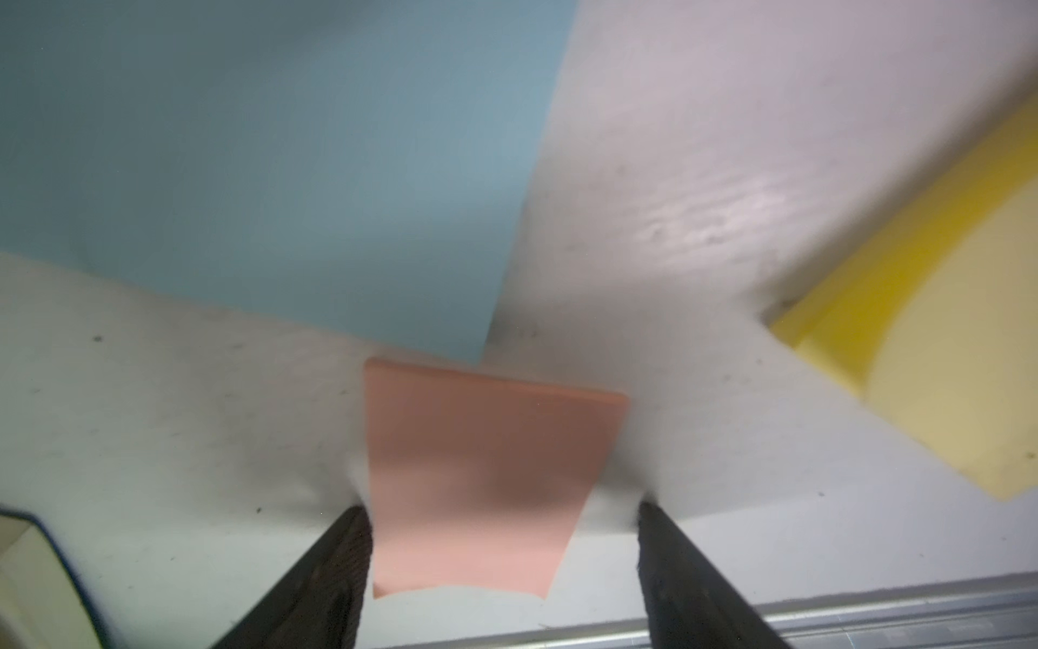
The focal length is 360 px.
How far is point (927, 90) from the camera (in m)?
0.040
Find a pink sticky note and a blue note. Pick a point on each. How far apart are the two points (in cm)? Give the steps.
Pink sticky note: at (488, 454), depth ≈ 7.2 cm
Blue note: at (283, 158), depth ≈ 4.4 cm
Offset in the image plane ≈ 4.9 cm
Depth offset = 7.2 - 4.4 = 2.8 cm
Straight-line distance = sqrt(offset in the image plane^2 + depth offset^2) = sqrt(4.9^2 + 2.8^2) = 5.6 cm
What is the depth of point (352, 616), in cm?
8.4
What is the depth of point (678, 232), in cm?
4.9
